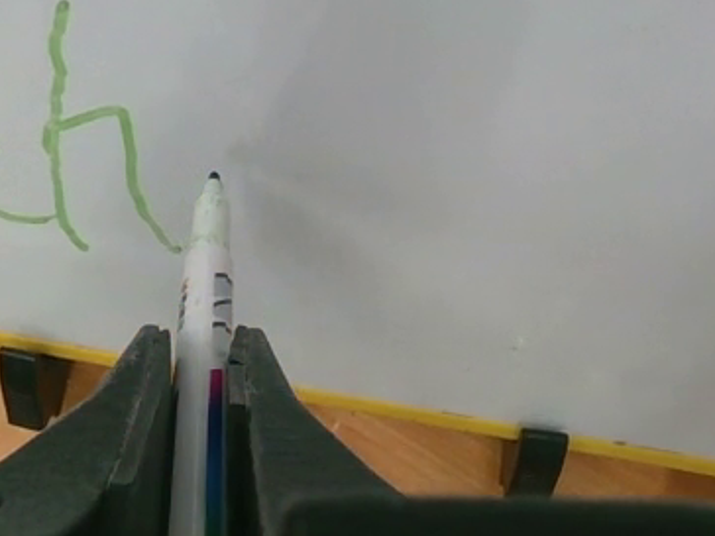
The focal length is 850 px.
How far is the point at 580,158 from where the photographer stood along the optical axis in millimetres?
198

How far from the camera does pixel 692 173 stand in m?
0.198

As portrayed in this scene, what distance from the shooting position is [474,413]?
0.256 m

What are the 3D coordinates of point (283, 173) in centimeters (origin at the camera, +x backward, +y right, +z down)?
(-20.8, -1.9, -2.3)

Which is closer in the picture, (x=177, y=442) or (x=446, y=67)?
(x=177, y=442)

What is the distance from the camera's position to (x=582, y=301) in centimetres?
22.4

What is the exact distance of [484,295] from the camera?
22.6 cm

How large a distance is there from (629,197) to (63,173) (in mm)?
140

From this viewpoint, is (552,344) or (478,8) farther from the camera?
(552,344)

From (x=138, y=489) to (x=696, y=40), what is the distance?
0.147 m

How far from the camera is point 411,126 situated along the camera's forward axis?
0.196 m

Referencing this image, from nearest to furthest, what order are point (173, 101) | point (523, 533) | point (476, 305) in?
point (523, 533) < point (173, 101) < point (476, 305)

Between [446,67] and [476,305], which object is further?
[476,305]

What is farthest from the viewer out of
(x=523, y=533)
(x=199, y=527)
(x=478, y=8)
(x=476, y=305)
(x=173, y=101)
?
(x=476, y=305)

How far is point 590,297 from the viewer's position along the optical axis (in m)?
0.223

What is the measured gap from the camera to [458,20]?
0.179 metres

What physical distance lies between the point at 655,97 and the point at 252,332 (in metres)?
0.104

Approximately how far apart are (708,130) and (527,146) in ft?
0.121

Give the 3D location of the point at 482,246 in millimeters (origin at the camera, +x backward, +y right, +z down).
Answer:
(-216, 30, -6)

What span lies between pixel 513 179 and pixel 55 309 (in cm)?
13.9

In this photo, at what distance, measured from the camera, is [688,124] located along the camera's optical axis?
0.190m

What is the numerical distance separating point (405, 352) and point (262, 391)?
0.135 meters

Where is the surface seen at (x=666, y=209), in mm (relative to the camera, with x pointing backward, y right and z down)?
(-204, 70, -14)
